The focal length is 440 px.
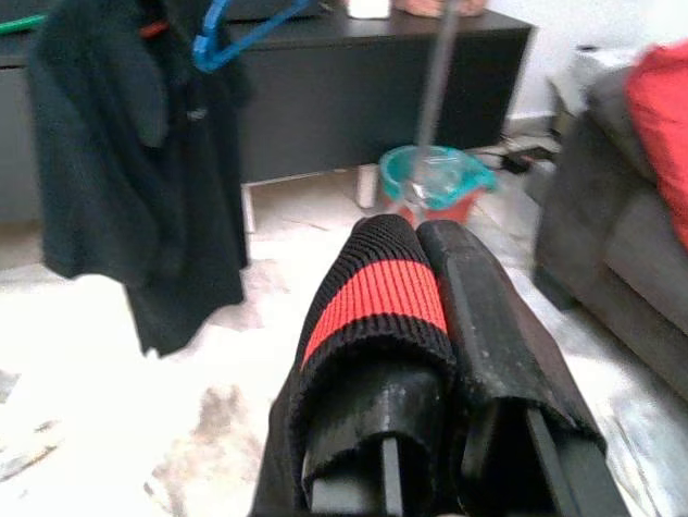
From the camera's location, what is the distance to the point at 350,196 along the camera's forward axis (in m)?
1.452

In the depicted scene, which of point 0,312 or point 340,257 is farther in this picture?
point 0,312

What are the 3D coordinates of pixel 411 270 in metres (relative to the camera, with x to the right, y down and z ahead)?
(0.010, 0.002, 0.066)

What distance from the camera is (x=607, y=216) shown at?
894 mm

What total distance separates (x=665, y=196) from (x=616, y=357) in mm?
422

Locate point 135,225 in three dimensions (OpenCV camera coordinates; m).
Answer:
(-0.282, -0.044, 0.595)

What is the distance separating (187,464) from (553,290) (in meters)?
0.906

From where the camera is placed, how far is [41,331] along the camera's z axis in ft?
3.288

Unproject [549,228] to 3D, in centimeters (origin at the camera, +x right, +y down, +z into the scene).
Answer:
(49.0, -7.3, 104.8)

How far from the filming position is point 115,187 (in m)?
0.550

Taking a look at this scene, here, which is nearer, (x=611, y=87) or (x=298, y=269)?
(x=611, y=87)

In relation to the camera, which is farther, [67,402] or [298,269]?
[298,269]

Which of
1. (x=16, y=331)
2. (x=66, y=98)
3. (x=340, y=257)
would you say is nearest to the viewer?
(x=340, y=257)

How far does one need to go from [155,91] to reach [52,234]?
0.219 metres

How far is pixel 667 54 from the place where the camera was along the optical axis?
68.3 centimetres

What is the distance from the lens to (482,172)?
1059mm

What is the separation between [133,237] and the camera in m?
0.597

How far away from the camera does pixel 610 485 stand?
0.209ft

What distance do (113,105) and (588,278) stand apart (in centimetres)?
95.5

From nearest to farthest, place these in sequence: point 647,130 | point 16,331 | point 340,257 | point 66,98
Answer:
point 340,257
point 66,98
point 647,130
point 16,331

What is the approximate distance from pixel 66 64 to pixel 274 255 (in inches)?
31.31

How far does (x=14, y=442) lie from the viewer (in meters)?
0.818

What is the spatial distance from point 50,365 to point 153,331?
30.9 centimetres
